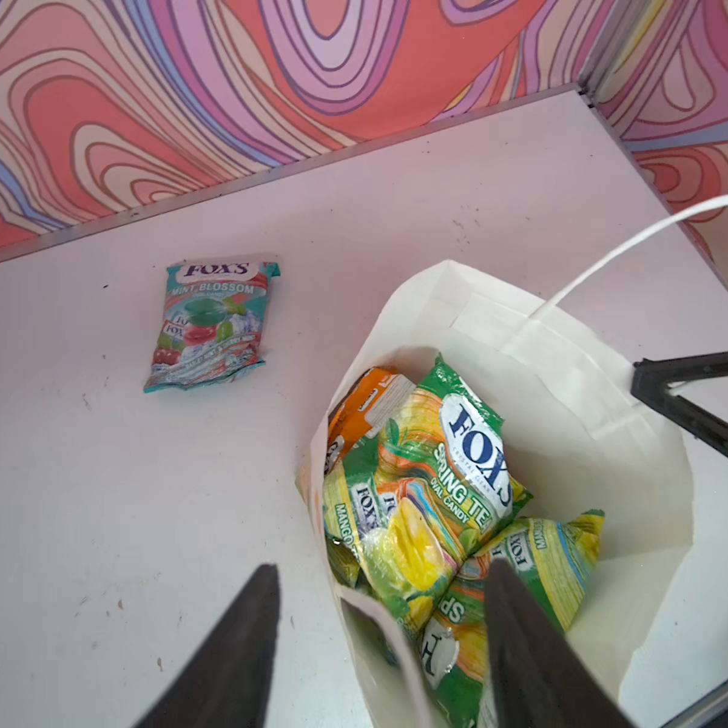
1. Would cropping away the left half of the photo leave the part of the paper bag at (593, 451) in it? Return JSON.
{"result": "yes"}
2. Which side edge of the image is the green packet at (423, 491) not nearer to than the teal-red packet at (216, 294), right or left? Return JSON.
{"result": "left"}
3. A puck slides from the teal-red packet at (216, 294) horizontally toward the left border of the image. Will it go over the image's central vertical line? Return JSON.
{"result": "no"}
